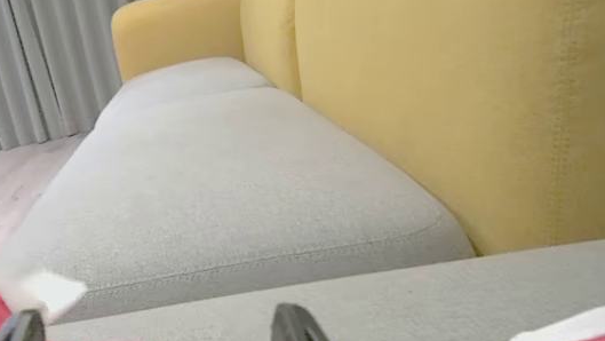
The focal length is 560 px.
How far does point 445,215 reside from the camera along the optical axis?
2.159ft

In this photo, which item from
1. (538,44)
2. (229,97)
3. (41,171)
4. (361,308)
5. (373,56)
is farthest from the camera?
(41,171)

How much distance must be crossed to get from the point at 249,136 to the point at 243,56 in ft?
6.186

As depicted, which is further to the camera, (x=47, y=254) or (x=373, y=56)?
(x=373, y=56)

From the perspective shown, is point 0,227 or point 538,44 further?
point 0,227

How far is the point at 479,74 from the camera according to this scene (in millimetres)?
647

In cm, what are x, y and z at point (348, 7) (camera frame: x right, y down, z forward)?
(7.0, -27.5, 109.9)

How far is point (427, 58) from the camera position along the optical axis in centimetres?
77.1

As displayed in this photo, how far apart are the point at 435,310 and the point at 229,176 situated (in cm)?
43.2

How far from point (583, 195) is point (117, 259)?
1.451 feet

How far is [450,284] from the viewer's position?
16.20 inches

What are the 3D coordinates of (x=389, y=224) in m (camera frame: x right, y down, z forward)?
(0.087, 0.058, 0.628)

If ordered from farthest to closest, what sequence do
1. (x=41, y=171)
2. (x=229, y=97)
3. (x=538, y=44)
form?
(x=41, y=171) → (x=229, y=97) → (x=538, y=44)

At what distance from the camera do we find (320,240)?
1.973 ft

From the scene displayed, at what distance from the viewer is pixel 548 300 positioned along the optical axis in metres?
0.380

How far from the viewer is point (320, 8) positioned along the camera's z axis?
4.255 ft

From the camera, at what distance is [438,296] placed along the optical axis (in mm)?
392

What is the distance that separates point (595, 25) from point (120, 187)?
54.8 cm

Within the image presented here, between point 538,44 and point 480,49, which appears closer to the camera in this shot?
point 538,44

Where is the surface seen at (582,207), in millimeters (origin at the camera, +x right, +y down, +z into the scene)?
(242, 38, 579)

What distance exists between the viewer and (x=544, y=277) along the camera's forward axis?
0.415 meters

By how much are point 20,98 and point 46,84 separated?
0.201m

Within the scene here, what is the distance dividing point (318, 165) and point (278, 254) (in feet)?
0.725
